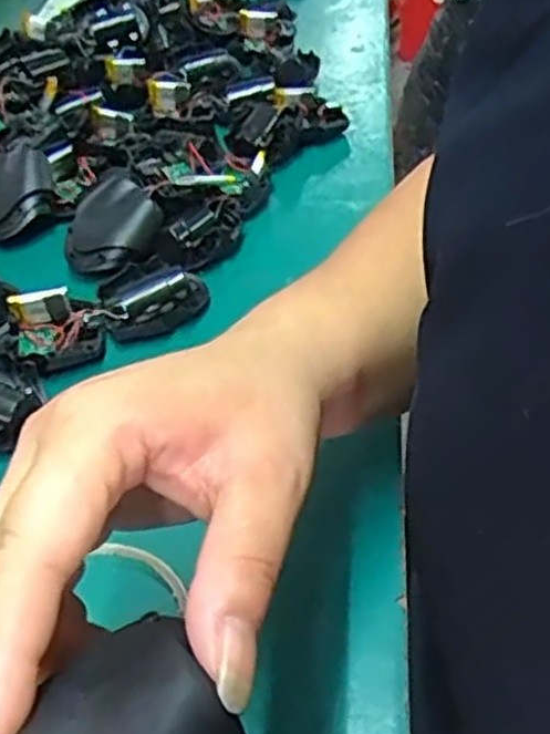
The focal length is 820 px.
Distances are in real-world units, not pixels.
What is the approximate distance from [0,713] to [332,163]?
0.470m

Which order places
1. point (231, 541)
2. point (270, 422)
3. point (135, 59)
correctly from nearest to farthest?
point (231, 541)
point (270, 422)
point (135, 59)

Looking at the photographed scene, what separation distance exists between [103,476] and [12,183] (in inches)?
14.62

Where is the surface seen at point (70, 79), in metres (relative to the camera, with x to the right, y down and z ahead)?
(-0.163, -0.230, 0.660)

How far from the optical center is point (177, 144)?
1.844ft

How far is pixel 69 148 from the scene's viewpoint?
567 millimetres

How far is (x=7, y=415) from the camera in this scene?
0.404 metres

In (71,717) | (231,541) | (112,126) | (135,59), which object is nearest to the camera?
(71,717)

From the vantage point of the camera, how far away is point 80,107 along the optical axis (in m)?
0.603

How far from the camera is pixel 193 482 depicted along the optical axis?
22.4 centimetres

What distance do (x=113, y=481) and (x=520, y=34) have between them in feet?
0.573

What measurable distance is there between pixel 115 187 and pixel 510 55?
0.312m

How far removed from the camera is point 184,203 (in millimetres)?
518

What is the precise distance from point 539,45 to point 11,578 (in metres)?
0.202

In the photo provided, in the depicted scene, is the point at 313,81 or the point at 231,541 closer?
the point at 231,541

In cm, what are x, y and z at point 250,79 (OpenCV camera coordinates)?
(-1.9, -23.1, 65.4)

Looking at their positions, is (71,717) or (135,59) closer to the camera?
(71,717)

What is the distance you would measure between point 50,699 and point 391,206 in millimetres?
246

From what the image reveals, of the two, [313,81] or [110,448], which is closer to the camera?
[110,448]

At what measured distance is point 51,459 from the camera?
0.684 ft

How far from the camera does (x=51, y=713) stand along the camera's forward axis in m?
0.187

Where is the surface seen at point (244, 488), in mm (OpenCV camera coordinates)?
(-8, 32, 216)

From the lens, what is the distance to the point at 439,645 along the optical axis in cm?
30.2
